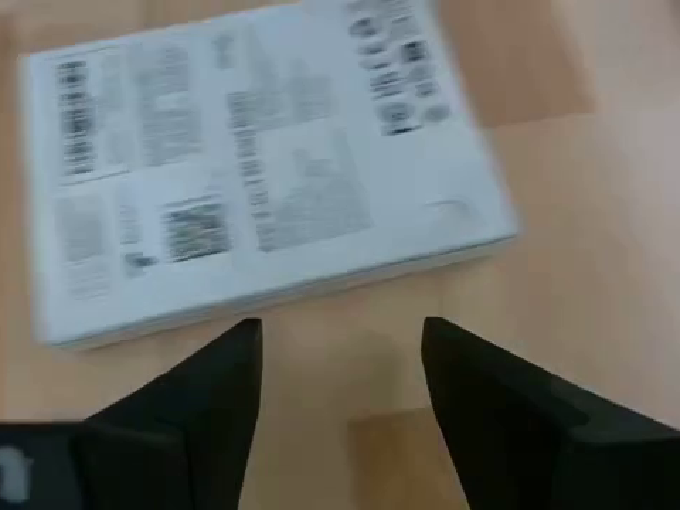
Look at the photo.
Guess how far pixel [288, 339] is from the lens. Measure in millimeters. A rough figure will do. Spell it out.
One hundred eighteen millimetres
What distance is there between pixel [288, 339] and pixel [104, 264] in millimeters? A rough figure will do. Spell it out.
Forty-eight millimetres
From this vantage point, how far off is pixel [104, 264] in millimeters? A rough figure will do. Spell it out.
One hundred three millimetres
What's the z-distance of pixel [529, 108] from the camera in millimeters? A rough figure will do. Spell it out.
One hundred forty-three millimetres
